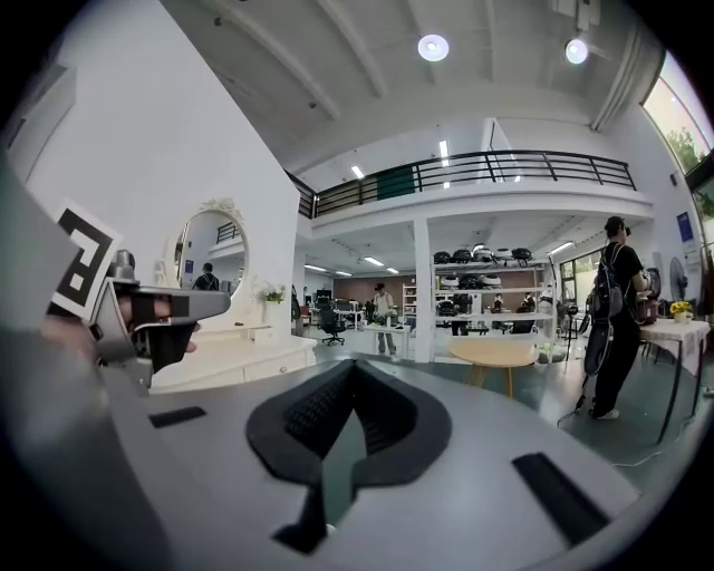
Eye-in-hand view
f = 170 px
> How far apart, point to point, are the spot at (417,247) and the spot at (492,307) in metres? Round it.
5.5 m
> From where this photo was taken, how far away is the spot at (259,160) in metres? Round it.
1.0 m
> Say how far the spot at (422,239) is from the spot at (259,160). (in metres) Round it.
2.4 m
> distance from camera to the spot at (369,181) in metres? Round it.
3.4 m
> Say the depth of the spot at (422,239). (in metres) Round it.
2.6 m
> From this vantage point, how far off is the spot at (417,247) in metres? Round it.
2.6 m
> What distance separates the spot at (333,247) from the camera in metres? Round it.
4.7 m
